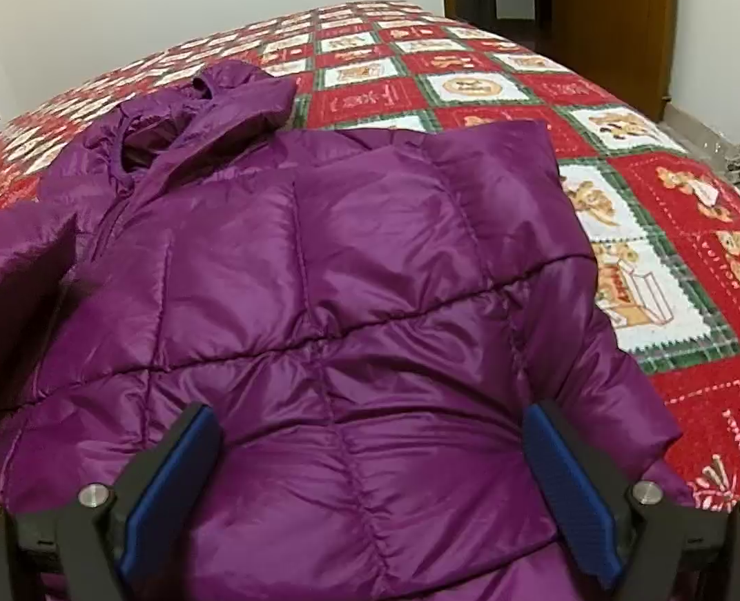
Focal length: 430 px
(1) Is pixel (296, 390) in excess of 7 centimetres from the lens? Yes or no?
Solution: Yes.
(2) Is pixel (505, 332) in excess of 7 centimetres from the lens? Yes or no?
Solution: Yes.
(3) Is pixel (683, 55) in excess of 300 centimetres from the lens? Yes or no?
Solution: No.
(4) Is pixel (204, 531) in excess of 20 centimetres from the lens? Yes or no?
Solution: No.
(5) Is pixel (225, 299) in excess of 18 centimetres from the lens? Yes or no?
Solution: No.
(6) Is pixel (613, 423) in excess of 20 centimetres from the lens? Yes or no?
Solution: No.
